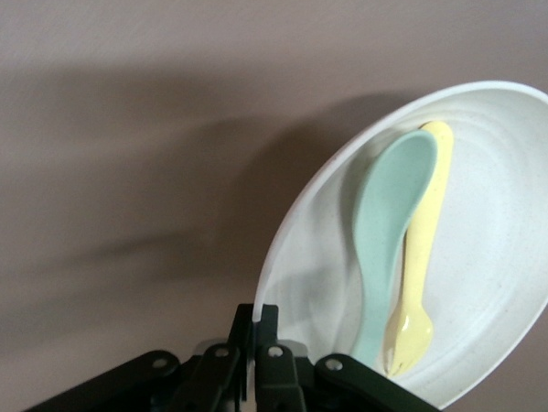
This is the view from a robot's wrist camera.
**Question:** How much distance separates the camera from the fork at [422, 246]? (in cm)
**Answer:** 20.3

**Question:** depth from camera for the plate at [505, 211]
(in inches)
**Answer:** 9.0

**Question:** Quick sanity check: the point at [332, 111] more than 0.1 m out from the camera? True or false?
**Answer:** True.

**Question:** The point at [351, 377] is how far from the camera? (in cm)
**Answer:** 10.5

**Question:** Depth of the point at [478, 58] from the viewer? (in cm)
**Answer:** 24.1

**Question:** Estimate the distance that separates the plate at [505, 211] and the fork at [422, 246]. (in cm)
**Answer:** 7.3

